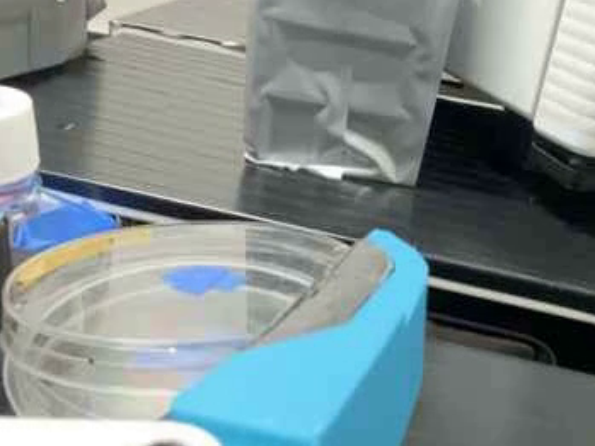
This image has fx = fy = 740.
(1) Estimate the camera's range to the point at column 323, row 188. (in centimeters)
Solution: about 35.7cm
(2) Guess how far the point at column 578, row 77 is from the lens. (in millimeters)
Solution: about 307mm
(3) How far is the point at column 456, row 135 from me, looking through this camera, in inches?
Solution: about 17.4in
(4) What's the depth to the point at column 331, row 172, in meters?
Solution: about 0.368m
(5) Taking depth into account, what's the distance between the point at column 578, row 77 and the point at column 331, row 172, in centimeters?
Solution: about 12.7cm
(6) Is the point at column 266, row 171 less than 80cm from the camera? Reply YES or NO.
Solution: YES
